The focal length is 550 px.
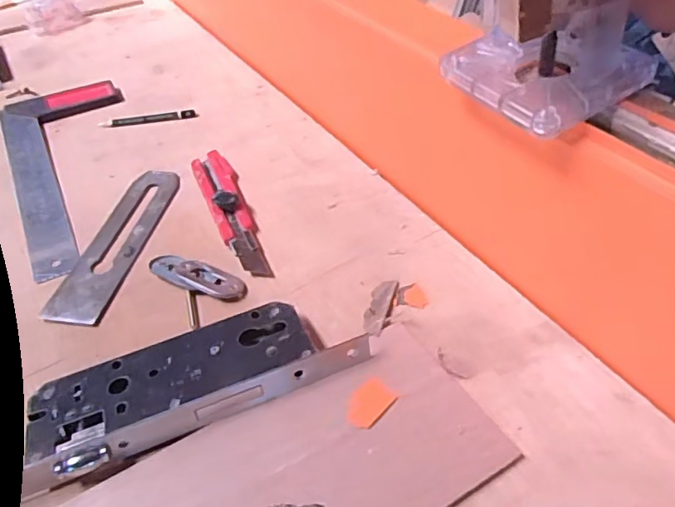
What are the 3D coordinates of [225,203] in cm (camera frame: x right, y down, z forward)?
(-9.4, -4.2, 46.3)

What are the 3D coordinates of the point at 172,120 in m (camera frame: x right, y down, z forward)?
(-0.180, -0.145, 0.603)

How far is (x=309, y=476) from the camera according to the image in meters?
0.302

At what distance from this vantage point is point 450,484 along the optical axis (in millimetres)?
298

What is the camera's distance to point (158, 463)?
0.312m

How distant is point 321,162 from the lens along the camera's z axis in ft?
1.735

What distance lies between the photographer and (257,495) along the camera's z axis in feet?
0.967

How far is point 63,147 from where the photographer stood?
57.2cm

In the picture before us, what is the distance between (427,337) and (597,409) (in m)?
0.110

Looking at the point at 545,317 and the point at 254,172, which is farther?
the point at 254,172

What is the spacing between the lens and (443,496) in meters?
0.294

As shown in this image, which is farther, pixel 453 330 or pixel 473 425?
pixel 453 330

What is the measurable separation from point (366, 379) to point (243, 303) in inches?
4.40

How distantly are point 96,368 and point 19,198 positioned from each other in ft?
0.816

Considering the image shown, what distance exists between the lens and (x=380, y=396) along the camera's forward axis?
1.104 ft

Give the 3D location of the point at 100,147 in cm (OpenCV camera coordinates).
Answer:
(-24.4, -10.9, 56.9)

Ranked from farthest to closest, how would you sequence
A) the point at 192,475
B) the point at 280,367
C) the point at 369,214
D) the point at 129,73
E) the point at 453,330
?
the point at 129,73, the point at 369,214, the point at 453,330, the point at 280,367, the point at 192,475

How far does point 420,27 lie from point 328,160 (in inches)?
6.72

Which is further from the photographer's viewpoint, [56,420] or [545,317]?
[545,317]

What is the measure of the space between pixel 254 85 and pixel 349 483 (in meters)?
0.494

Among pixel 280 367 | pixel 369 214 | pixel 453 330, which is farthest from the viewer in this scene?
pixel 369 214

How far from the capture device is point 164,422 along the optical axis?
31.8 centimetres

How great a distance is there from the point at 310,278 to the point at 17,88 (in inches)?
19.58
